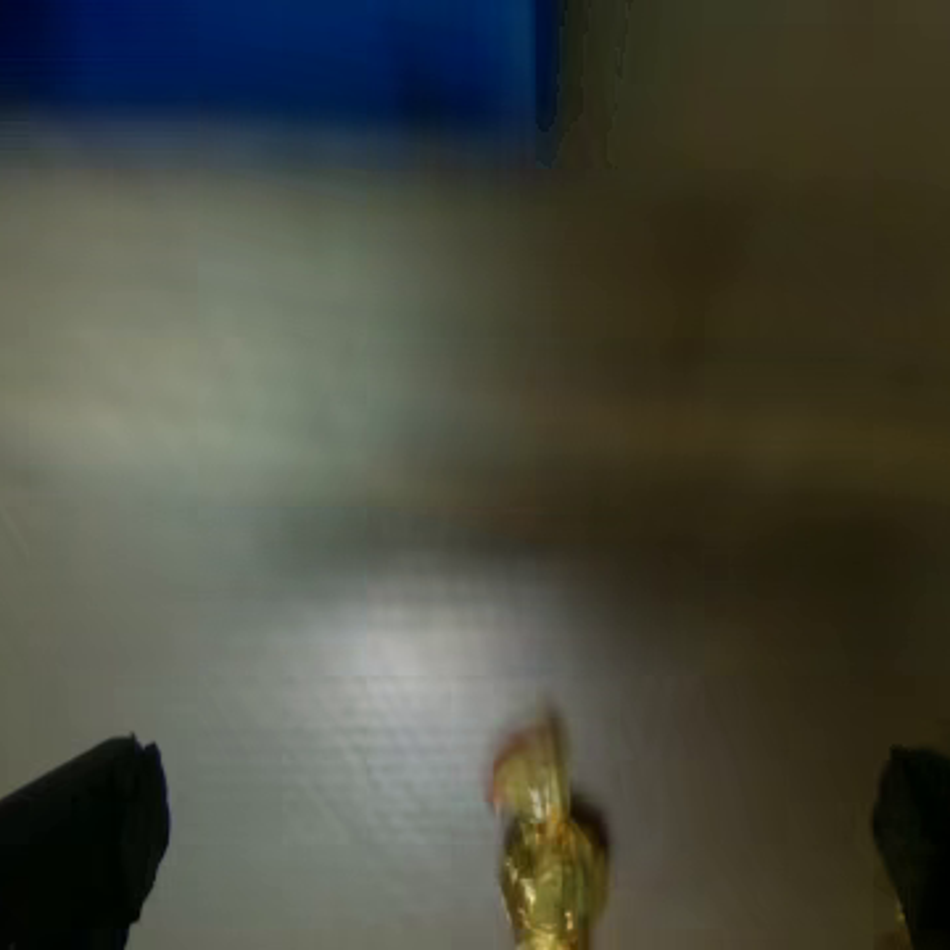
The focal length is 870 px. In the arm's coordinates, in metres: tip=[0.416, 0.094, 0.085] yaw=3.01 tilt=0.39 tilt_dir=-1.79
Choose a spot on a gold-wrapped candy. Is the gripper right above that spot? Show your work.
Gold-wrapped candy: at (555, 853)
Where the gripper would land: (522, 578)
Offset right in the image ≈ 0.008 m
Offset up in the image ≈ -0.063 m
Image right, in the arm's axes = (cos(yaw), sin(yaw)) = (cos(3.01), sin(3.01)) = (-0.991, 0.131)
Image up, in the arm's axes = (-sin(yaw), cos(yaw)) = (-0.131, -0.991)
Move = offset right × image right + offset up × image up = 0.008 × (-0.991, 0.131) + (-0.063) × (-0.131, -0.991) = (0.000, 0.063) m
Target = tip + move = (0.416, 0.094) + (0.000, 0.063) = (0.416, 0.157) m
Length of the move = √(0.000² + 0.063²) = 0.063 m
Lined up (within 0.02 m)? 0.063 ≥ 0.02, so no
